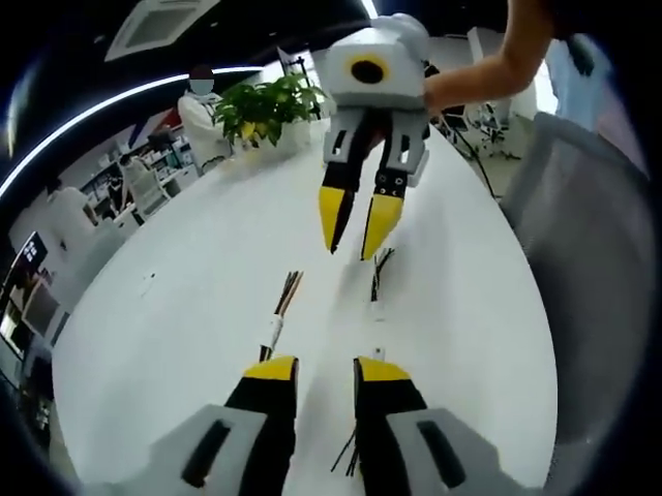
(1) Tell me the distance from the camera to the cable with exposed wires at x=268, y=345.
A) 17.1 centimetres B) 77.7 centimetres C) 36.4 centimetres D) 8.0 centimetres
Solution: A
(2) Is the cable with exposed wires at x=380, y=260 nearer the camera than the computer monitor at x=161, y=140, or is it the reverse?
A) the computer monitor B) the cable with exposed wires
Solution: B
